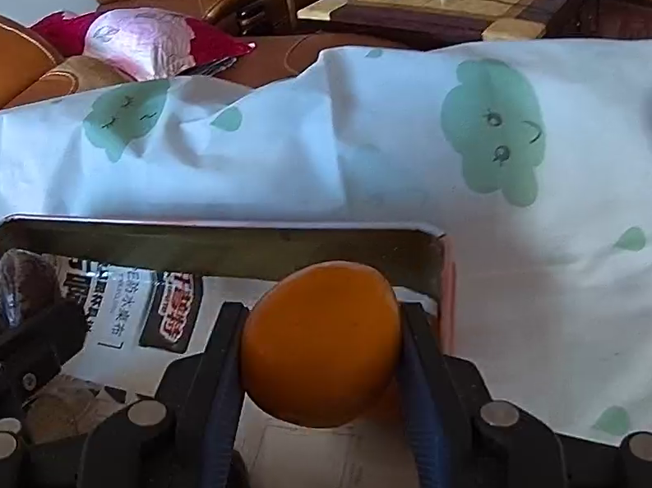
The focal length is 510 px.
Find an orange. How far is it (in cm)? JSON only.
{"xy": [322, 338], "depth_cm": 9.9}
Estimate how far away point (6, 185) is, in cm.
24.3
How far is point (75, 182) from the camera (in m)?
0.231
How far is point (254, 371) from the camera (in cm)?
9.9
